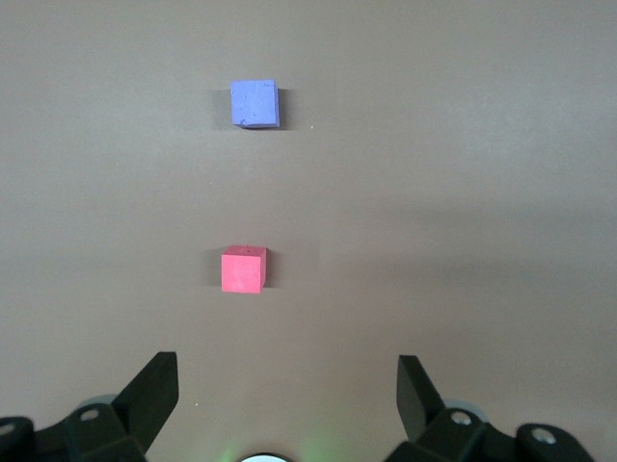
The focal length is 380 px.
[request] In the image seen by the wrist camera, must the arm shift upward or downward to aim at the block at <254, 96>?
[reply] up
[request] Is the gripper currently to the right of the block at <254, 96>, so that it must move left?
[reply] yes
[request] how far till the fingertips are even with the block at <254, 96>
Report lengths in metres.
[reply] 0.376 m
